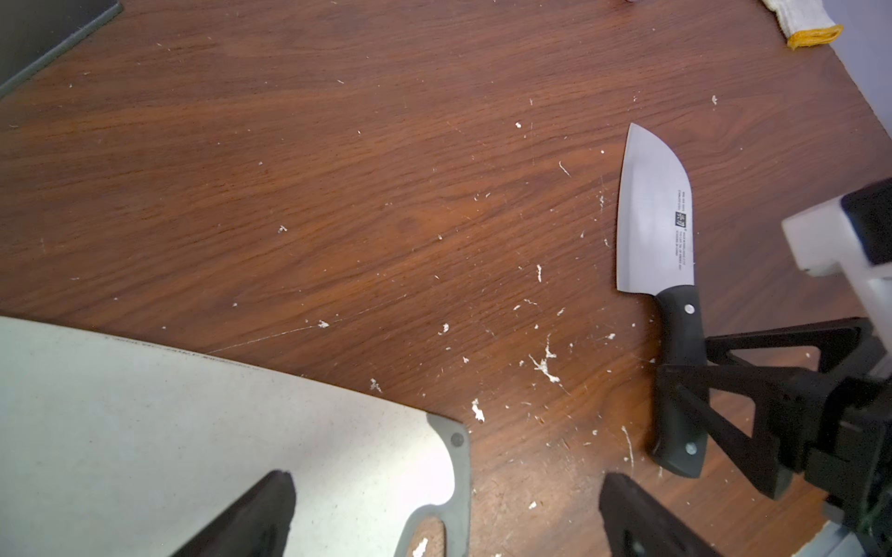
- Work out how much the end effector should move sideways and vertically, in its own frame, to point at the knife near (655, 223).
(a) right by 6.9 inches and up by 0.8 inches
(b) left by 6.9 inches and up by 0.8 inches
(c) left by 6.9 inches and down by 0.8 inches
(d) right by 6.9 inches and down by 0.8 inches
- a
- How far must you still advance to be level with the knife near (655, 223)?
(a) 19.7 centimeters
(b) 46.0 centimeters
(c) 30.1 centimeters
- a
